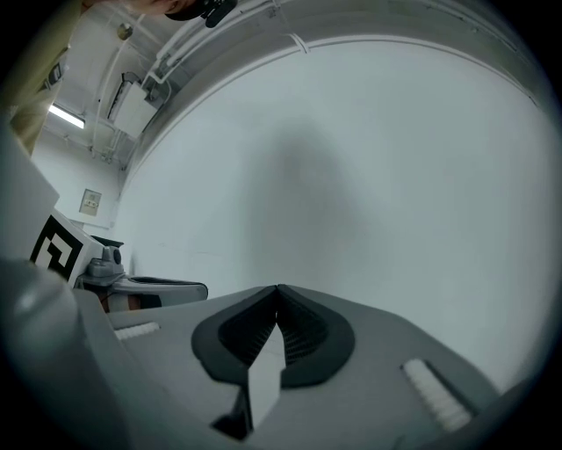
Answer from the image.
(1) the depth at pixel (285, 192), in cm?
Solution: 24.9 centimeters
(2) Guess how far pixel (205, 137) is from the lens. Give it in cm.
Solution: 44.7 centimeters
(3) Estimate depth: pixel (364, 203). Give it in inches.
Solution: 7.5 inches
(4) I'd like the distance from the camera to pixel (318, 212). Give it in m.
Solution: 0.219 meters
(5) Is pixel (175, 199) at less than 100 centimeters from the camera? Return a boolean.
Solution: true
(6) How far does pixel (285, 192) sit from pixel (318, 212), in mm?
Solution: 73 millimeters
